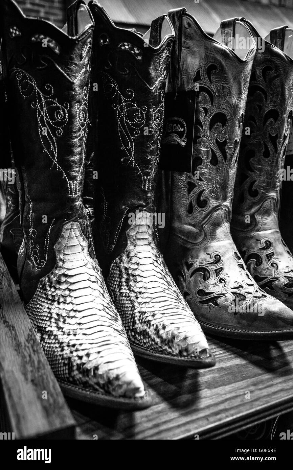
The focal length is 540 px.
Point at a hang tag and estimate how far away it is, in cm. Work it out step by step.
Position in the image: (178, 131)
Edges: (174, 170), (181, 92)
Size in the image = sqrt((181 - 174)^2 + (170 - 92)^2) = 78 px
Actual size: about 9.5 cm
Depth = focal length * actual size / size in the image = 540 * 9.5 / 78 = 65.8 cm
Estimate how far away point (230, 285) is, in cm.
65.5
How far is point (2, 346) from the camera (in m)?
0.499
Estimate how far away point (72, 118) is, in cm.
54.7
